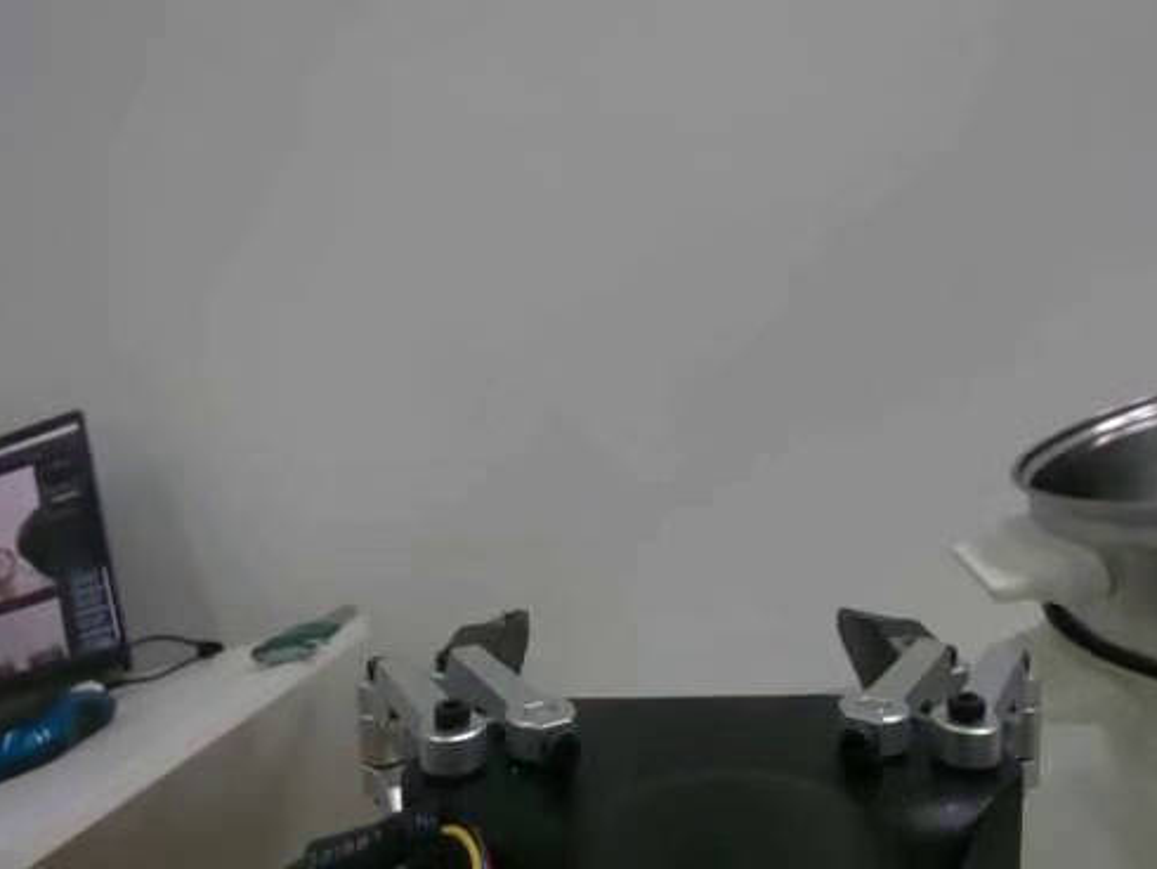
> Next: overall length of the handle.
approximately 67 mm
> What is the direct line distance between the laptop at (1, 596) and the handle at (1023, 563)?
approximately 876 mm
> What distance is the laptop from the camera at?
approximately 730 mm
